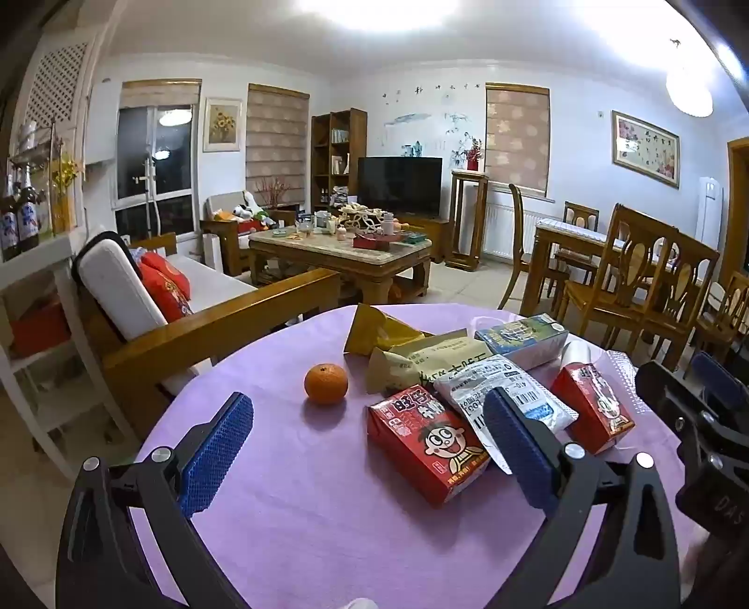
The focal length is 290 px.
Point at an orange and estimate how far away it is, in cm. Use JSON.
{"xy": [326, 383], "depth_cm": 23.9}
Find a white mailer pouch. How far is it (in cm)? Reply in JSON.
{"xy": [532, 393], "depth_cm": 18.5}
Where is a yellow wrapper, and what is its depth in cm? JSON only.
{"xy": [379, 330], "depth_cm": 28.8}
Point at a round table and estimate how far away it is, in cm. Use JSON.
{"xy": [290, 515], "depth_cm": 15.0}
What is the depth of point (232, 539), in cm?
12.5
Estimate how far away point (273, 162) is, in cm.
338.1
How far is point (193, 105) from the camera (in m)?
2.226
